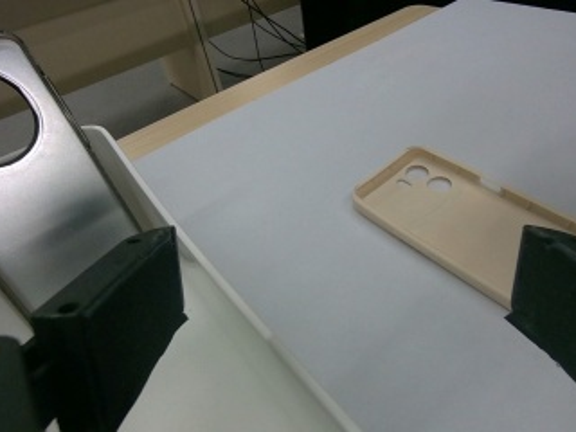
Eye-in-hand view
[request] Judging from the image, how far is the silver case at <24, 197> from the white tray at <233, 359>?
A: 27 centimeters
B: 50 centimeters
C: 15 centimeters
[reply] C
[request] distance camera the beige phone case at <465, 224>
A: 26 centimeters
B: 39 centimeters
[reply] A
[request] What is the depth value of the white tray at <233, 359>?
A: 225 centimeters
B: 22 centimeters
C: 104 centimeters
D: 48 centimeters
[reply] B
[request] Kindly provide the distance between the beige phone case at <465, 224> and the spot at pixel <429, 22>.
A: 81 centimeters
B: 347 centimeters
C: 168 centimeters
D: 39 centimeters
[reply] D
